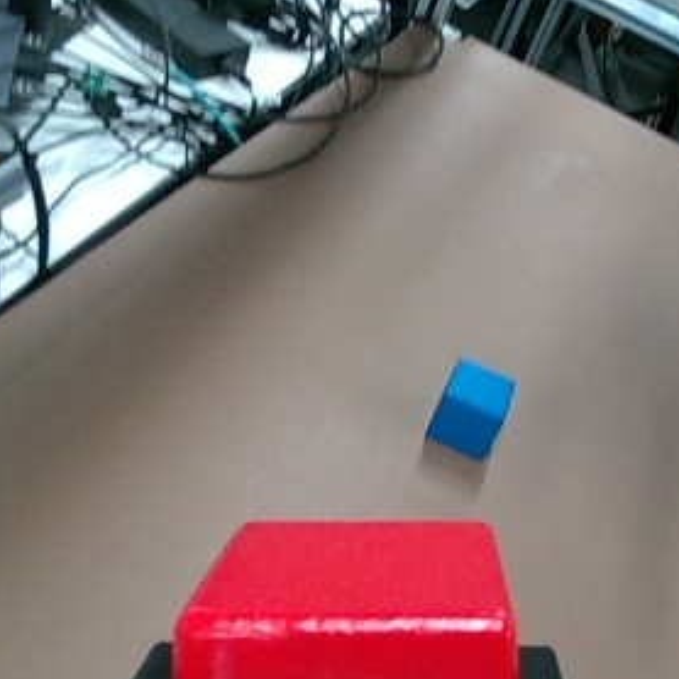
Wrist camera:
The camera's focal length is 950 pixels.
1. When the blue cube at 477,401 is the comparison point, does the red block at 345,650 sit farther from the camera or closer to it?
closer
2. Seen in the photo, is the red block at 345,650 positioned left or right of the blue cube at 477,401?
left
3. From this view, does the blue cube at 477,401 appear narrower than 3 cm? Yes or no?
no
